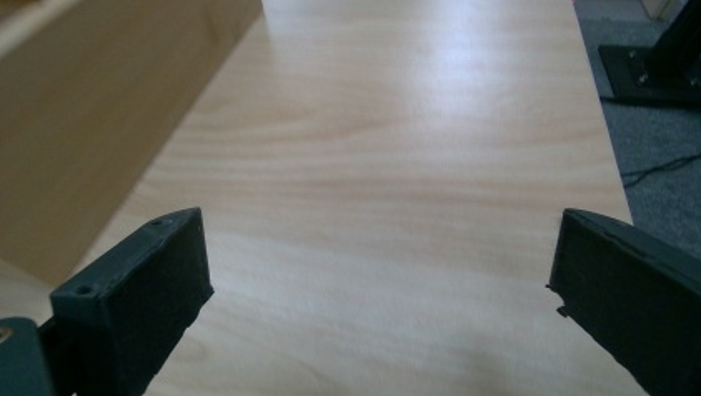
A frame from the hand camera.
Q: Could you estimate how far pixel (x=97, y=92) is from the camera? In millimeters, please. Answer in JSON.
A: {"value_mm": 149}
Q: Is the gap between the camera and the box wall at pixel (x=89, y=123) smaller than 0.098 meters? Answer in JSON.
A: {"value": false}
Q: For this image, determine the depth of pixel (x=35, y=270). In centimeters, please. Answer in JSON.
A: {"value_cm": 13.4}
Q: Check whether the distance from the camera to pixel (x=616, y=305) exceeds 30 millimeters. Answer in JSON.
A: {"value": true}
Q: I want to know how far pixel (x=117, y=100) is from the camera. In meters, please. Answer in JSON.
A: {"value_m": 0.159}
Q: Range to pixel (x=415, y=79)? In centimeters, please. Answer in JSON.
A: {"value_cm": 21.1}
